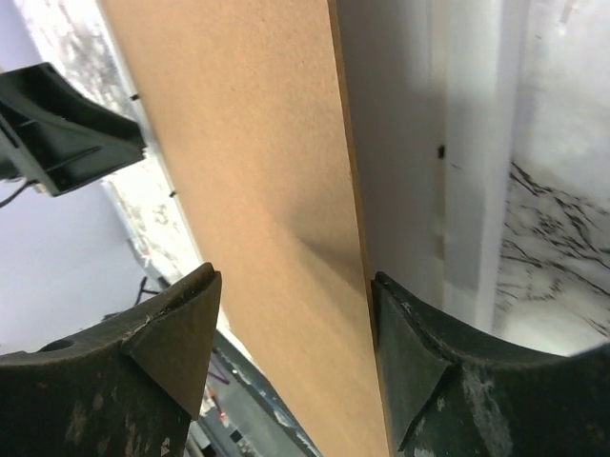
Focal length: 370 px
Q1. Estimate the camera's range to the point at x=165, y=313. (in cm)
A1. 10.0 centimetres

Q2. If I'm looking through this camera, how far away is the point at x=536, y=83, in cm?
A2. 10.5 centimetres

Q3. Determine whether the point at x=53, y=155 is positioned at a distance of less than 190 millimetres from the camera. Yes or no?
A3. no

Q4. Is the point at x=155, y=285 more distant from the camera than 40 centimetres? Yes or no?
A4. yes

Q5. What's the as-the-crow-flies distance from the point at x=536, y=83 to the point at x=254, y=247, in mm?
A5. 170 millimetres

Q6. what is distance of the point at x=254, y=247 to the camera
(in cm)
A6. 23.4 centimetres

